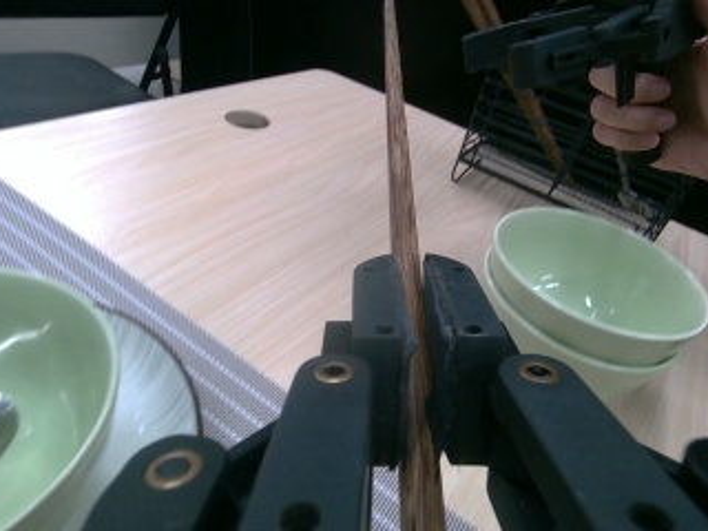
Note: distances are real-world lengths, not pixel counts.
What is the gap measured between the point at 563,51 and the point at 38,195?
0.36 m

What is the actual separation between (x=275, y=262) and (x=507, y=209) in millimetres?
269

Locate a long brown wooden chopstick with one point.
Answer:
[401, 167]

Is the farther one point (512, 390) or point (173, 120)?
point (173, 120)

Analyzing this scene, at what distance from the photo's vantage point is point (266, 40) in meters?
1.55

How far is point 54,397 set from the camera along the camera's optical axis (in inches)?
7.95

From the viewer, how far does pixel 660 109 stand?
295 millimetres

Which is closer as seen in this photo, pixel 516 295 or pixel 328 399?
pixel 328 399

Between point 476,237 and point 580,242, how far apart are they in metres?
0.12

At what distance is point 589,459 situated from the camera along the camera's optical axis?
5.3 centimetres

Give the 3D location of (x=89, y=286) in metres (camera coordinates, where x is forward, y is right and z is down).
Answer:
(0.296, -0.162, 0.013)

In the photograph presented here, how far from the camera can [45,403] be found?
0.20 meters

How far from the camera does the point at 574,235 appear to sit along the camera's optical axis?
325 mm

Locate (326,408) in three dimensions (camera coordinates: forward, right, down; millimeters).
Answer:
(62, -4, 19)

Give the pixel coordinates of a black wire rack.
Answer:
[563, 138]

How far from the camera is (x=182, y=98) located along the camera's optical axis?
0.54m

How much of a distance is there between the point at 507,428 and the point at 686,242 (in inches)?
23.05

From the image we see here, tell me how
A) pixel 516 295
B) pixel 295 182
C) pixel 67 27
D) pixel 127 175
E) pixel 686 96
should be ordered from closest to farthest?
1. pixel 516 295
2. pixel 686 96
3. pixel 127 175
4. pixel 295 182
5. pixel 67 27

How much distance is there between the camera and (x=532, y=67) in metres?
0.25
